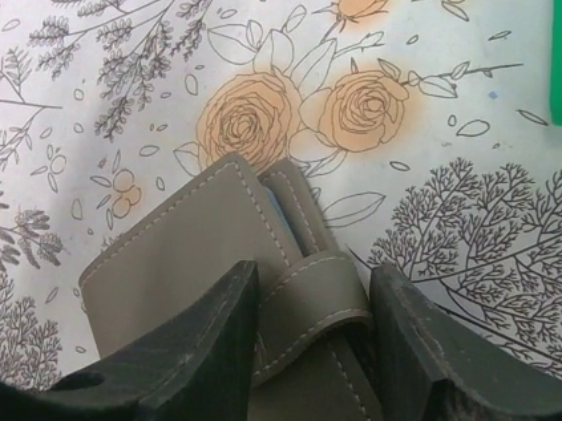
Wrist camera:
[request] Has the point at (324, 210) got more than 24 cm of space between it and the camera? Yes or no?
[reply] no
